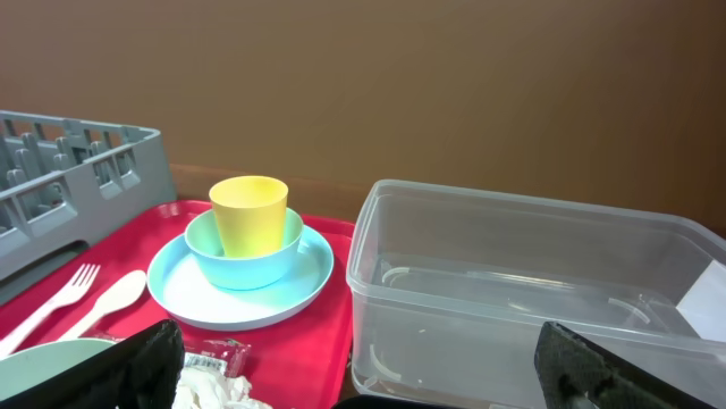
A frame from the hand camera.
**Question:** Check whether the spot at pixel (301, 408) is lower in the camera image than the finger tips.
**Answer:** Yes.

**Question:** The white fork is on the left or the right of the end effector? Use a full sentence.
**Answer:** With the gripper as reference, the white fork sits to the left.

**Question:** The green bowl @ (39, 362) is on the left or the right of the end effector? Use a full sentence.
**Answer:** With the gripper as reference, the green bowl @ (39, 362) sits to the left.

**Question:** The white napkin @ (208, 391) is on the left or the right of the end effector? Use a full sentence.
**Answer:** With the gripper as reference, the white napkin sits to the left.

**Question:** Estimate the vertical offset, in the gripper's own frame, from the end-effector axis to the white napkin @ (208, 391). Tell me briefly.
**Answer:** You'd move 13.1 cm down.

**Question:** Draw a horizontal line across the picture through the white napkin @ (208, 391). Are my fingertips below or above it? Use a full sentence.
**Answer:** In the picture, the fingertips are above the white napkin @ (208, 391).

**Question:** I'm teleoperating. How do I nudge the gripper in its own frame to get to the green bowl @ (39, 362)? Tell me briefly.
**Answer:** You'd move 20.9 cm left, 12.1 cm down and 10.0 cm forward.

